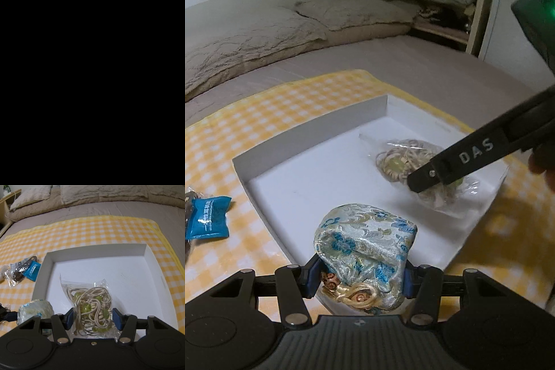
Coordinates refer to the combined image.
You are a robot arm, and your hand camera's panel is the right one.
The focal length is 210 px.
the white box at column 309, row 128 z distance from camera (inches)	12.5
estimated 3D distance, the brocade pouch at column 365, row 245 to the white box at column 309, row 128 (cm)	25.7
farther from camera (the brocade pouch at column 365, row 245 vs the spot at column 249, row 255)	spot at column 249, row 255
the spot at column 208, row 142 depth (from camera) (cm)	34.4
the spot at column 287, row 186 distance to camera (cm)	28.0
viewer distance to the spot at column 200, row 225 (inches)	8.1
